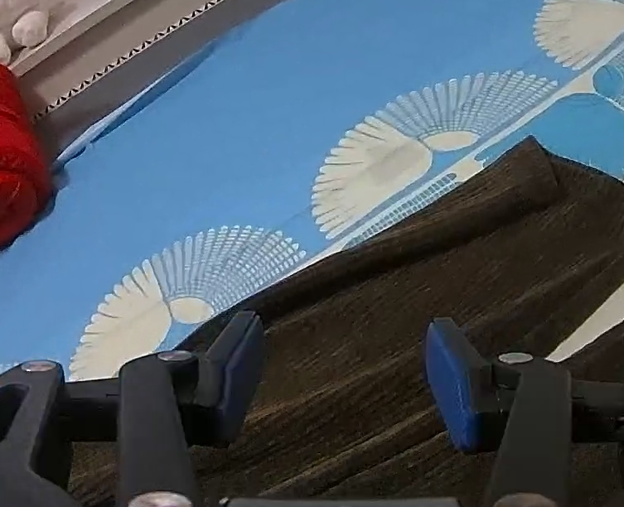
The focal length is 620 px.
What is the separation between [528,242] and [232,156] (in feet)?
1.448

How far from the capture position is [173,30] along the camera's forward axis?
132.2cm

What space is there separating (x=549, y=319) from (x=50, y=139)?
3.518 ft

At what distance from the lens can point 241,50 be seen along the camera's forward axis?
3.418ft

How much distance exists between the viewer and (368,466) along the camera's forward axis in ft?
1.214

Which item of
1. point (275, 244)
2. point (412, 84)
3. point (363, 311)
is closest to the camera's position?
point (363, 311)

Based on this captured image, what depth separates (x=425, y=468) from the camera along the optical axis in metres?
0.353

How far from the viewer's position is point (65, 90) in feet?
4.376

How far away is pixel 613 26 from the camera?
1.915 feet

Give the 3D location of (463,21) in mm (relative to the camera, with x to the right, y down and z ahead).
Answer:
(196, -299, 749)

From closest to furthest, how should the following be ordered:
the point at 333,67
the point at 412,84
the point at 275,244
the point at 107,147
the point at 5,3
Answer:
1. the point at 275,244
2. the point at 412,84
3. the point at 333,67
4. the point at 107,147
5. the point at 5,3

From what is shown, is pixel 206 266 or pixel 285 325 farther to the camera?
pixel 206 266

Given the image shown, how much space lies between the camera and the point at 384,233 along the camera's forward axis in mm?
532

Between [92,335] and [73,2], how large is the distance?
1.134m

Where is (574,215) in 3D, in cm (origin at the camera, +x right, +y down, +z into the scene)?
(20.2, -2.6, 45.1)

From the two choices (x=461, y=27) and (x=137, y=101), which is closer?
(x=461, y=27)

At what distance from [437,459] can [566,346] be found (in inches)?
4.57

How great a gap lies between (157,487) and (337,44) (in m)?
0.878

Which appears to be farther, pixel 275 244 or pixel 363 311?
pixel 275 244

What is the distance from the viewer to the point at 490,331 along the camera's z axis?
1.350 ft

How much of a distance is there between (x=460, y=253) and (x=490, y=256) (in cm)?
2.6

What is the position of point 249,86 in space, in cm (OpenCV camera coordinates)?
(-9.6, -25.1, 91.8)

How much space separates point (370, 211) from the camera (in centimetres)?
58.4
